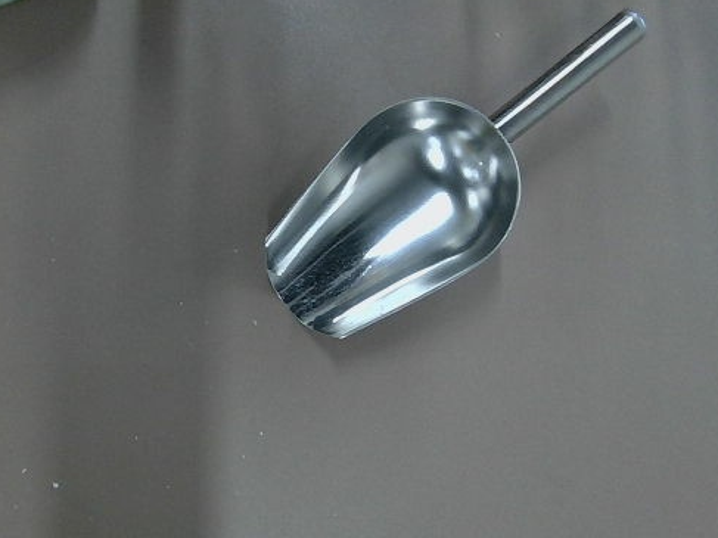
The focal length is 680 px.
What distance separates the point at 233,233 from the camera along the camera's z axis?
0.39m

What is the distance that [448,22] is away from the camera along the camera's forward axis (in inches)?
16.38

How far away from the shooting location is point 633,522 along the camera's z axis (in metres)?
0.40

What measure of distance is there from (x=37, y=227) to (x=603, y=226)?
331 mm

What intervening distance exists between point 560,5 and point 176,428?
1.114 feet

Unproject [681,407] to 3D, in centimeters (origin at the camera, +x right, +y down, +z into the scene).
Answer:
(18.6, 8.0, 40.5)

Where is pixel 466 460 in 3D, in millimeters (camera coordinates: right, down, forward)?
(61, 109, 391)

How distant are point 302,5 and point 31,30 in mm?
162

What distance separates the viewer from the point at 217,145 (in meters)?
0.40

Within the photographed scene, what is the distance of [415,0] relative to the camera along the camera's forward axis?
0.42 metres

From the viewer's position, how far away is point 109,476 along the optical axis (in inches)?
14.74

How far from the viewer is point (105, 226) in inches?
15.29

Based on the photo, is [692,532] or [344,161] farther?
[692,532]

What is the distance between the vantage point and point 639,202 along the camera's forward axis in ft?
1.36

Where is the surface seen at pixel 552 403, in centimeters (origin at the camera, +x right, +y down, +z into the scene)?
(11.1, 7.7, 39.9)

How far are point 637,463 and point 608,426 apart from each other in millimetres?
26

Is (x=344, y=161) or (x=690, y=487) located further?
(x=690, y=487)

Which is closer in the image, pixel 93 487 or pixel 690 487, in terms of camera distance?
pixel 93 487

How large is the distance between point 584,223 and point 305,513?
0.765 feet

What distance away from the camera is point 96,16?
400mm

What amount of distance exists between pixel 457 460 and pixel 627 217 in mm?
174
